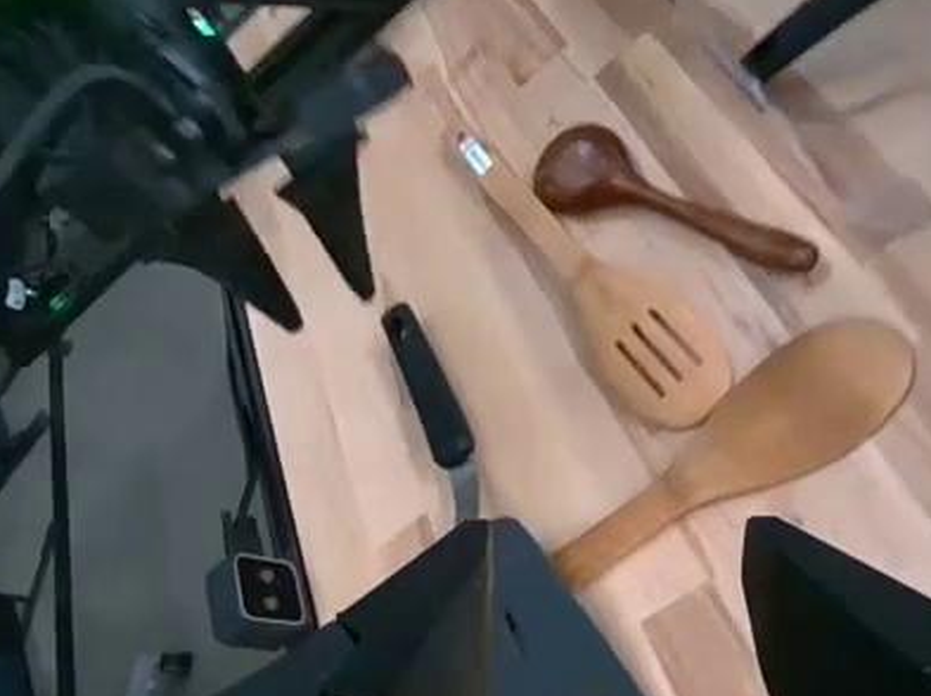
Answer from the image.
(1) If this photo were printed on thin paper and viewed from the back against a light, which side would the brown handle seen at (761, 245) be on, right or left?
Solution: Left.
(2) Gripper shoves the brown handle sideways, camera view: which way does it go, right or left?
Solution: Right.
